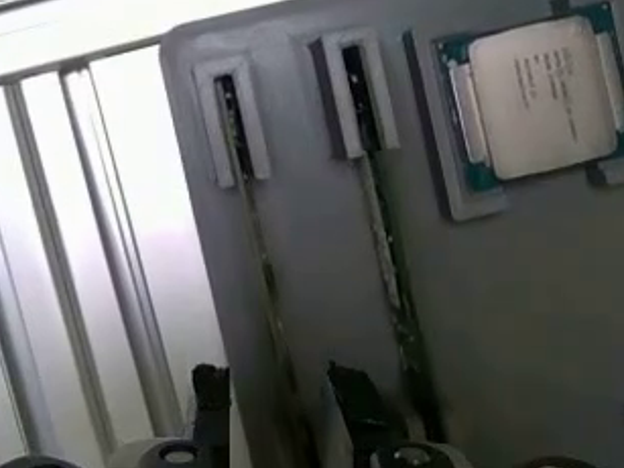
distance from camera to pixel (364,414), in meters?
Pixel (364,414) is at a depth of 0.137 meters.

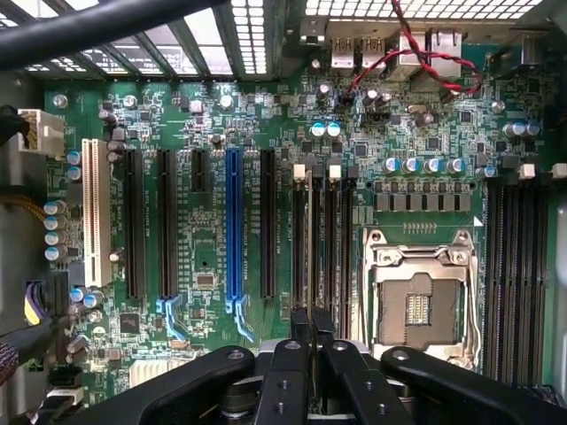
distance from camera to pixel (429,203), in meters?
Pixel (429,203) is at a depth of 0.214 meters.

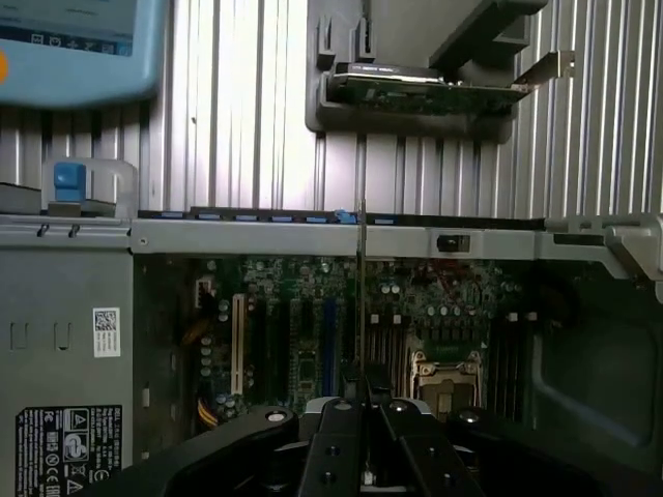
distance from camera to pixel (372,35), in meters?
Pixel (372,35) is at a depth of 0.369 meters.

